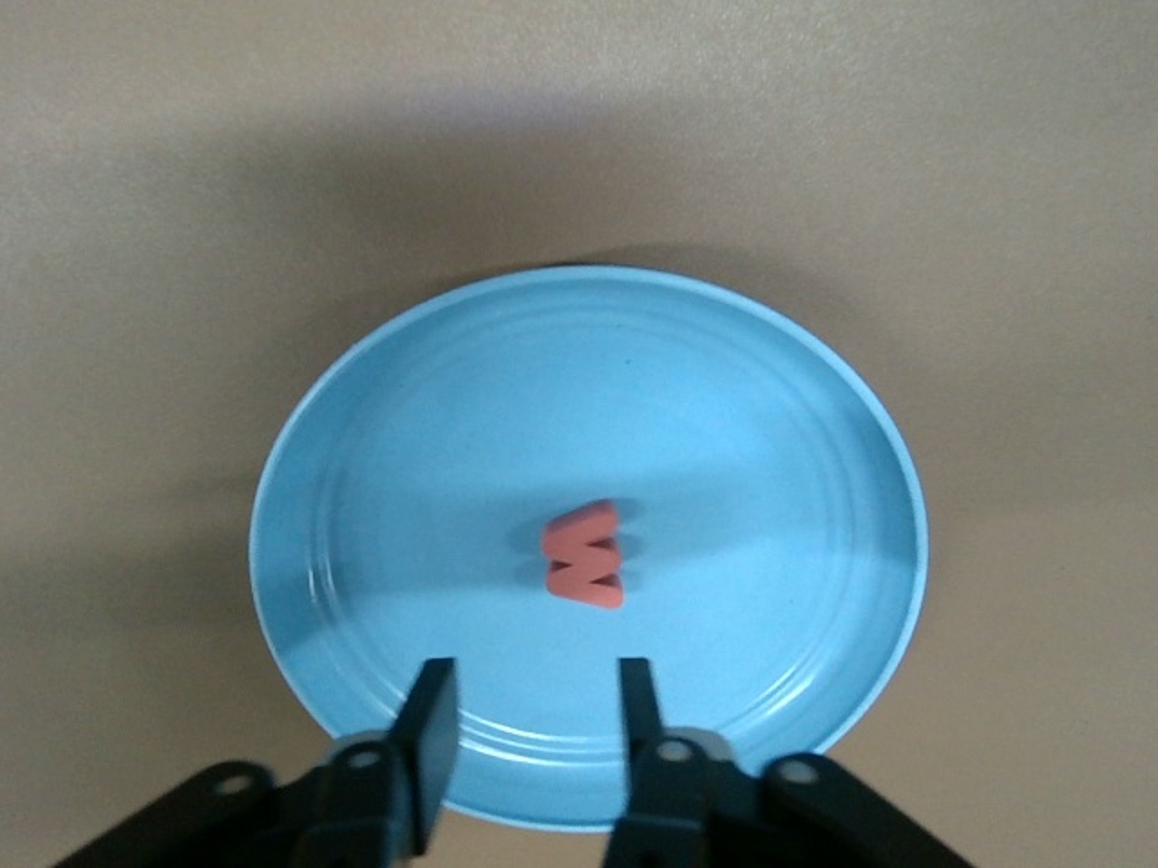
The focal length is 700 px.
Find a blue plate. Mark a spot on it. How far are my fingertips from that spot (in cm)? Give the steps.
Where the fingertips would meet: at (536, 691), depth ≈ 16.4 cm
Blue plate: at (760, 471), depth ≈ 21.1 cm
Ahead = object depth - fingertip depth = 21.1 - 16.4 = 4.7 cm
Right of the fingertips ≈ 6.4 cm
Down from the fingertips ≈ -5.0 cm
Straight-line distance = √(ahead² + right² + down²) = √(4.7² + 6.4² + (-5.0)²) = 9.4 cm
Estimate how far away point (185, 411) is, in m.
0.208
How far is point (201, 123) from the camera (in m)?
0.176
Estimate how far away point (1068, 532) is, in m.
0.226
